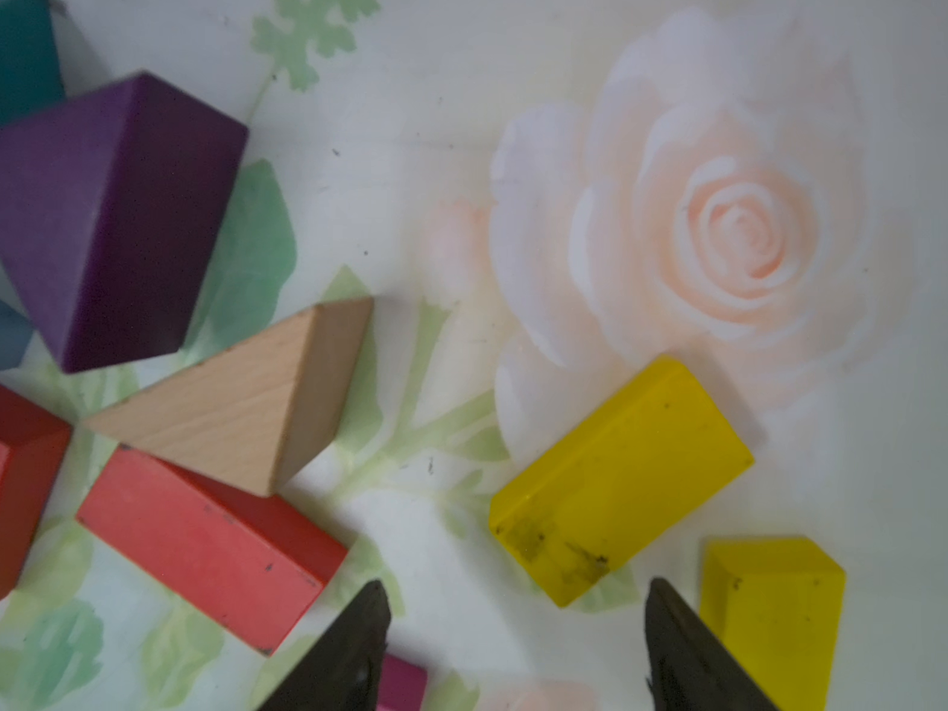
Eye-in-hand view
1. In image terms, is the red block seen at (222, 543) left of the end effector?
yes
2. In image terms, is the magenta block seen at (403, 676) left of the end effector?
yes
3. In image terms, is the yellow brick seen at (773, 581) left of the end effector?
no
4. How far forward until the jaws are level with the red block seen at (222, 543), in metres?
roughly 0.012 metres
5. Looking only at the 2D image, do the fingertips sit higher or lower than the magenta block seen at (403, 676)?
higher
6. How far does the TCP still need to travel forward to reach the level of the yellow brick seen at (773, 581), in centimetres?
roughly 0.7 centimetres
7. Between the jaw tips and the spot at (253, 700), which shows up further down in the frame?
the spot at (253, 700)
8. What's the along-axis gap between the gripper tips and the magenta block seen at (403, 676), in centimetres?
roughly 0.6 centimetres
